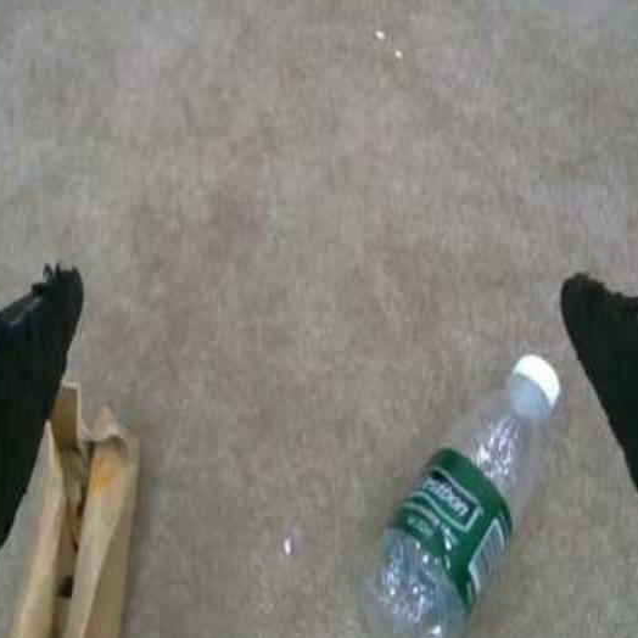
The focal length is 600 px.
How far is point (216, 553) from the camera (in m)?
0.398
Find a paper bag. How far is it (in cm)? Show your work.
Position in the image: (77, 548)
Opposite edges: (31, 555), (126, 575)
Apparent span = √((126 − 31)² + (575 − 555)²) = 97 px
Physical span ≈ 5.8 cm
Depth = focal length × physical span ÷ apparent span = 600 × 5.8 ÷ 97 = 35.9 cm
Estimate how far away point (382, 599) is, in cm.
33.6
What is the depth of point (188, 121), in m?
0.573
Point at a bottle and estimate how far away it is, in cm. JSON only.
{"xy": [459, 519], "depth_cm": 34.6}
